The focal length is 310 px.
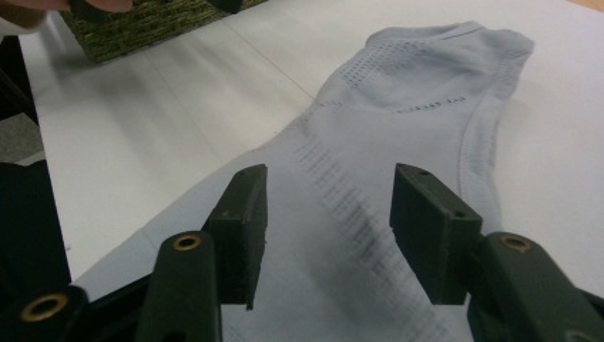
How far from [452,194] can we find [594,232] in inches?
6.23

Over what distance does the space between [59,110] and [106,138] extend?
0.07 metres

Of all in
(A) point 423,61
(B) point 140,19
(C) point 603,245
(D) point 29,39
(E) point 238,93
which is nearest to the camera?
(C) point 603,245

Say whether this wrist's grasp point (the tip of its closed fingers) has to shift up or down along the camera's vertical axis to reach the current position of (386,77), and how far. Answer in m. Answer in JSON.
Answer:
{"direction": "up", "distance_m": 0.070}

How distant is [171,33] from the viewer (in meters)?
0.33

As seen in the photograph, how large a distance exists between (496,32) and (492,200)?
0.411ft

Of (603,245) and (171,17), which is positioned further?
(171,17)

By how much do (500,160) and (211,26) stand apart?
1.015 ft

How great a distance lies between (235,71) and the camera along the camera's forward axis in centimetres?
28.8

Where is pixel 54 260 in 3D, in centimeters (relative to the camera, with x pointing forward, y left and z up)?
(27.3, 21.9, -8.0)

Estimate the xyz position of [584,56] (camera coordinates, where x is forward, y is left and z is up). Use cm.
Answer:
(26.9, -24.7, 9.9)

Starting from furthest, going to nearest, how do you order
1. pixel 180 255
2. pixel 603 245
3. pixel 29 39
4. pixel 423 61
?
pixel 29 39 → pixel 423 61 → pixel 603 245 → pixel 180 255

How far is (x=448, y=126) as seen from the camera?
0.653 ft

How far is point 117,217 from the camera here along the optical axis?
20.1cm

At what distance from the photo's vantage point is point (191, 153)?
23.1 cm

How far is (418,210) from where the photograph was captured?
0.282ft

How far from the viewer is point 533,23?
0.31 m

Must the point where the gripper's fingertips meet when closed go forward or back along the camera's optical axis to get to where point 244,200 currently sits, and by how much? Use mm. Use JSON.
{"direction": "back", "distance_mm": 32}

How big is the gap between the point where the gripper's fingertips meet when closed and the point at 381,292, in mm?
58

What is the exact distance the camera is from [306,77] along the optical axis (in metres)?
0.28

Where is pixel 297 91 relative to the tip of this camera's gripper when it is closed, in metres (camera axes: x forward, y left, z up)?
(0.153, 0.013, 0.074)

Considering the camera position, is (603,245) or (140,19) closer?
(603,245)

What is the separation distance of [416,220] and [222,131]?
0.613ft

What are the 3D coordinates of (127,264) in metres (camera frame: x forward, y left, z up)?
(0.157, 0.089, -0.048)

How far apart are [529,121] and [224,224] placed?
24.8cm

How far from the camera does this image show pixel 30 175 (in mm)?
312
